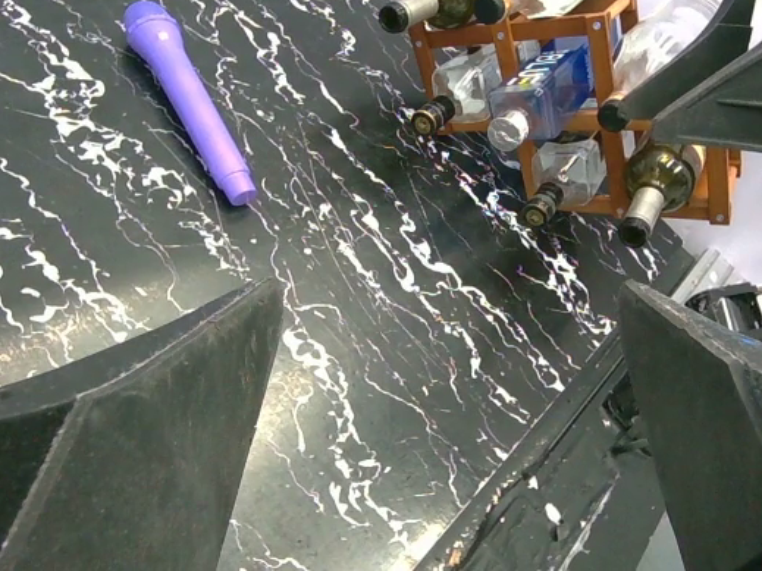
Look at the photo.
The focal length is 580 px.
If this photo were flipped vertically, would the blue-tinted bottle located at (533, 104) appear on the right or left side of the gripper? right
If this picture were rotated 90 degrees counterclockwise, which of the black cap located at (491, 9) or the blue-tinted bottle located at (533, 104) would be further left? the black cap
